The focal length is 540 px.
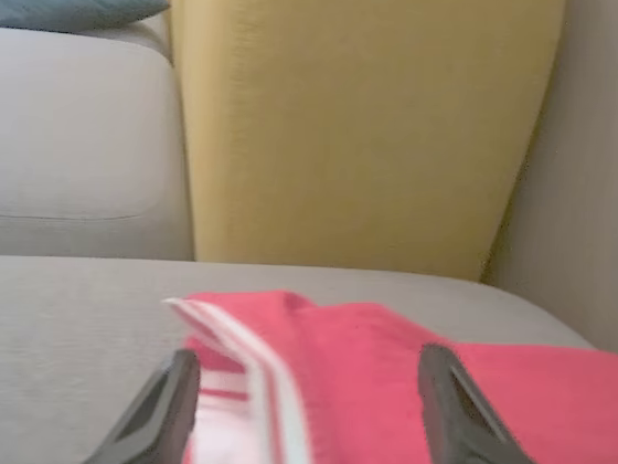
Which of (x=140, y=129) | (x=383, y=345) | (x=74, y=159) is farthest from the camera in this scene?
(x=140, y=129)

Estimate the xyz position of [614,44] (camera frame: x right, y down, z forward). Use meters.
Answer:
(0.248, -0.150, 0.470)

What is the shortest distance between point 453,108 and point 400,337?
0.339 m

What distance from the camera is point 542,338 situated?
390mm

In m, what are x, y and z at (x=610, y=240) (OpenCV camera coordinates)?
(0.249, 0.007, 0.455)

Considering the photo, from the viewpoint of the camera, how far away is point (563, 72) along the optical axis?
1.716 feet

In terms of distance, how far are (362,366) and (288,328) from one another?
0.028m

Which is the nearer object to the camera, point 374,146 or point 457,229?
point 374,146

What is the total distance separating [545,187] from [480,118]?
97 mm

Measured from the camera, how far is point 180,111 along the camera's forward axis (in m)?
1.018

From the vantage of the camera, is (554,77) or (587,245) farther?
(554,77)

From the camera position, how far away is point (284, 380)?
14.7cm

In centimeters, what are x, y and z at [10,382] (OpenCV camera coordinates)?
(-13.6, 6.8, 23.6)

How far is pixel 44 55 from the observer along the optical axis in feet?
3.624

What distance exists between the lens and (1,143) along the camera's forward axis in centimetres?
59.9

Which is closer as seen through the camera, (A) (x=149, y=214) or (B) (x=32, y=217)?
(B) (x=32, y=217)

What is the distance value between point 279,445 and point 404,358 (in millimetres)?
74

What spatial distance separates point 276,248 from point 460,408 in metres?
0.435

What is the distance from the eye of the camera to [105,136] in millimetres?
707

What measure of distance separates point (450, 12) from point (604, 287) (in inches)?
10.12

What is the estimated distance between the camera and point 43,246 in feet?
1.705

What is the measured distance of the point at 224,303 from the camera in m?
0.186

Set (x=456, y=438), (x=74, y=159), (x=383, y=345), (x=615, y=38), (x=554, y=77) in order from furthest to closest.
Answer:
(x=74, y=159) > (x=554, y=77) > (x=615, y=38) > (x=383, y=345) > (x=456, y=438)
